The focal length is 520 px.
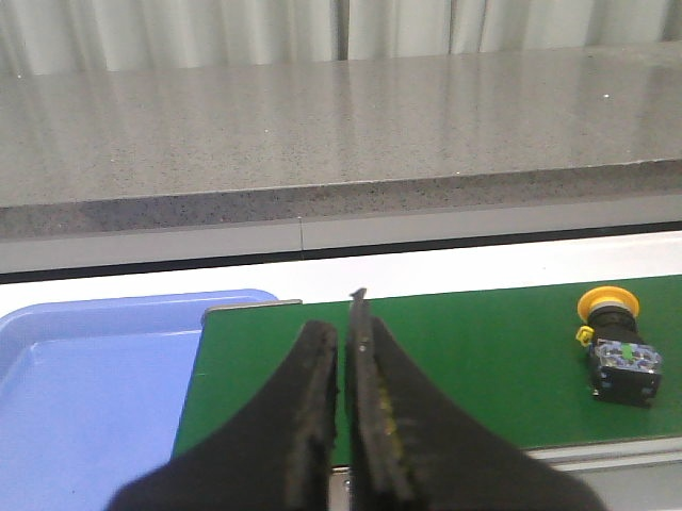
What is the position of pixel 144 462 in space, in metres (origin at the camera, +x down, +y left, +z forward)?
(0.162, 0.140, 0.377)

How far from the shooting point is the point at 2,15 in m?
1.01

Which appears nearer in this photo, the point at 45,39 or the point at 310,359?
the point at 310,359

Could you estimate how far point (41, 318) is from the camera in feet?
1.59

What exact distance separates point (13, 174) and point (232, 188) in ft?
0.88

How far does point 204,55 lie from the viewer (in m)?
1.09

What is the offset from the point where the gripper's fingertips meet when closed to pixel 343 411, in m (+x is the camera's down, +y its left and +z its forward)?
(0.077, -0.002, 0.210)

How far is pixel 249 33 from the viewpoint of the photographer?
1.08 meters

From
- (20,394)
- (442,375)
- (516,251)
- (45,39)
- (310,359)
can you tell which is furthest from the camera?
(45,39)

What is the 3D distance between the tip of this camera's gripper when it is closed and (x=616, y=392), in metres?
0.28

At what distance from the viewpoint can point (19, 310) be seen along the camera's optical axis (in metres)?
0.48

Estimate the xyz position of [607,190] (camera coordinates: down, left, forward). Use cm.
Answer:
(-4.9, -29.7, 59.1)

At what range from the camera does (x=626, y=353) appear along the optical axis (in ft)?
1.07

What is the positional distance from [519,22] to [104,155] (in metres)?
0.89

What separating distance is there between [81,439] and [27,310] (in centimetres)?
15.3

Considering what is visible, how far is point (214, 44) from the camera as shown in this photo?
108.9cm

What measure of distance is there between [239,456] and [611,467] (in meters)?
0.34

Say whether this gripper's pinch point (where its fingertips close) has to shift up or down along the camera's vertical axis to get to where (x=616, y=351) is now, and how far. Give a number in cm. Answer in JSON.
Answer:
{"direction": "down", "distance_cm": 3.9}

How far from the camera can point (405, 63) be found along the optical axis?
3.538 feet

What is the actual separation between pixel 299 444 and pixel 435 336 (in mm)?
331

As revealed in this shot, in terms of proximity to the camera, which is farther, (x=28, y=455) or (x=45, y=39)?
(x=45, y=39)

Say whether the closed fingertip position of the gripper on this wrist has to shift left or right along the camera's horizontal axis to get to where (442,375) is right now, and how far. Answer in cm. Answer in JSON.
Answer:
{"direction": "right", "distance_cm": 6.8}

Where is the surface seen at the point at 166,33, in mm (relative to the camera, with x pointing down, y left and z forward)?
(-404, 352, 1066)

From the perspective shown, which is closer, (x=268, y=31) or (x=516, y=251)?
(x=516, y=251)

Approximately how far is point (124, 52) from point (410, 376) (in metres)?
1.15

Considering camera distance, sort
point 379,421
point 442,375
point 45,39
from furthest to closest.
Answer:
point 45,39 → point 442,375 → point 379,421

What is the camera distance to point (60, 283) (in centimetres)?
57.6
